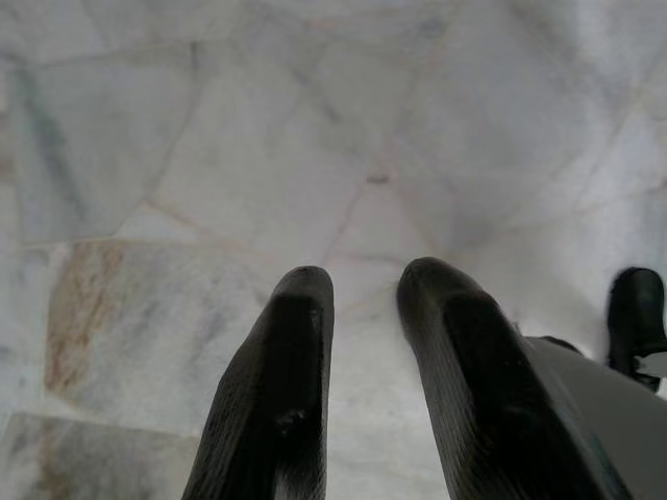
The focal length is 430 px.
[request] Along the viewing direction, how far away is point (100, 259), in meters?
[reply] It's 0.753 m away.
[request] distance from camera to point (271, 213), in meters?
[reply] Roughly 0.710 m.
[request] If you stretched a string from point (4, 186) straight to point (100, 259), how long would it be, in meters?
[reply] That's roughly 0.264 m.
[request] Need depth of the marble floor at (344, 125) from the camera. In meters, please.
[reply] 0.695 m.
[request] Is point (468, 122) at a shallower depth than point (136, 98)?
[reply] yep
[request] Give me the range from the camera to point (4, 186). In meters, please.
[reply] Its depth is about 0.809 m.
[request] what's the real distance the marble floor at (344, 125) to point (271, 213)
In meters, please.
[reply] The distance is about 0.188 m.
